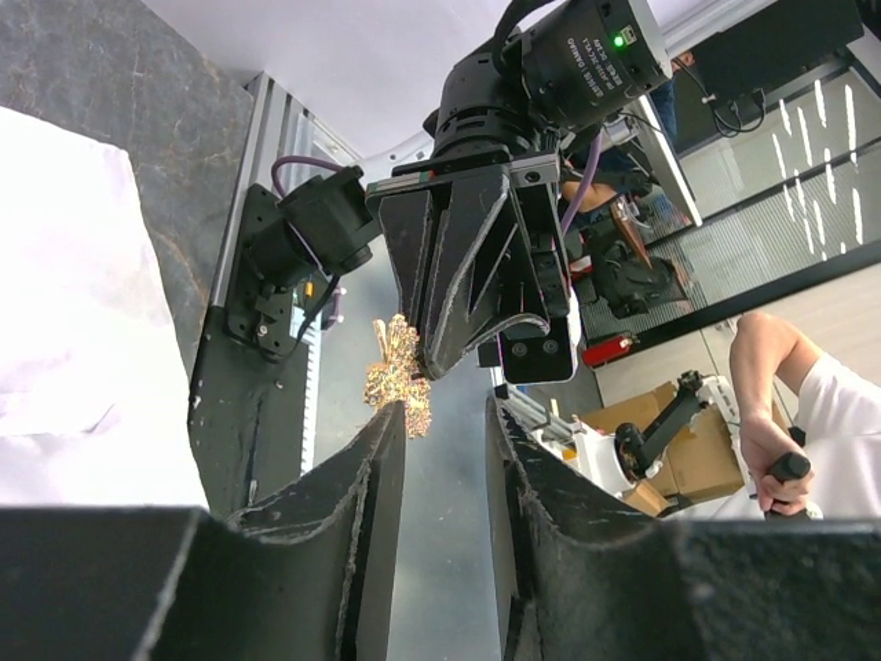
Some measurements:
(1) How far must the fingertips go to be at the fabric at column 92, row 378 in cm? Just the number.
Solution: 33.1
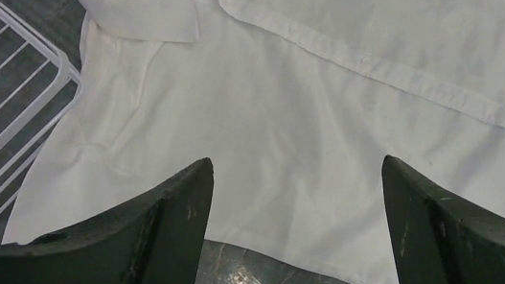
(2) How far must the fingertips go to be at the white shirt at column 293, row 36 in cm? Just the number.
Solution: 27.6
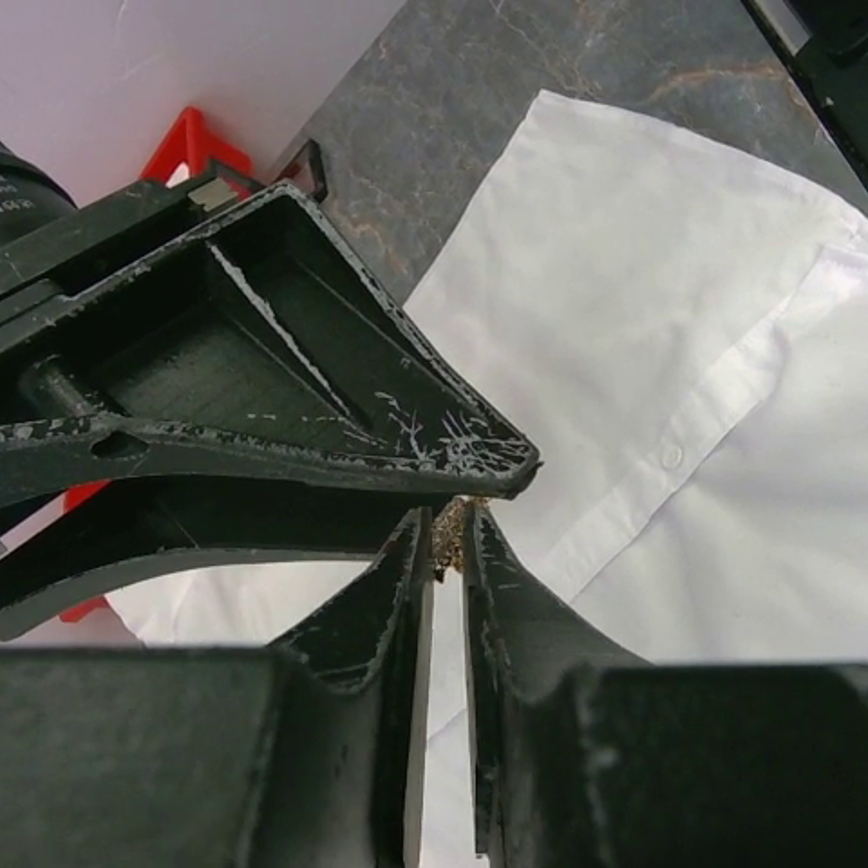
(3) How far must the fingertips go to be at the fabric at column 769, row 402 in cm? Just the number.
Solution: 20.7
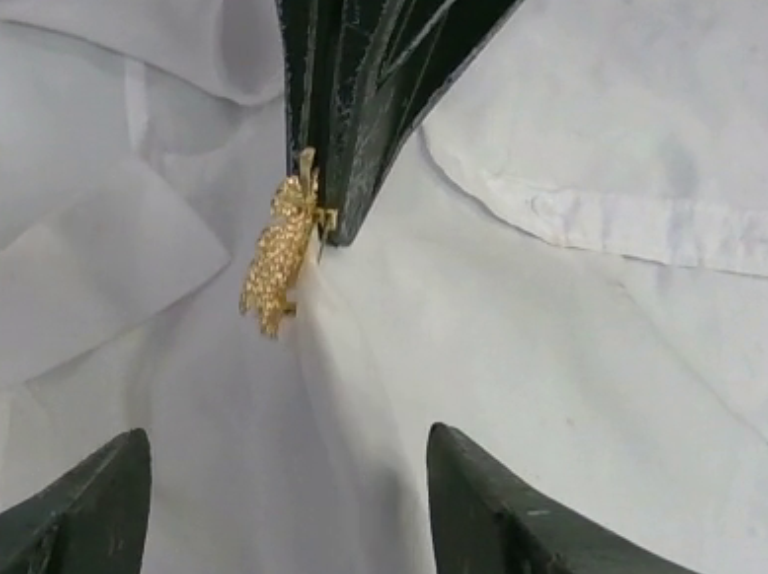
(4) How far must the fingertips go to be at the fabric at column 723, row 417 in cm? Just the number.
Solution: 20.1
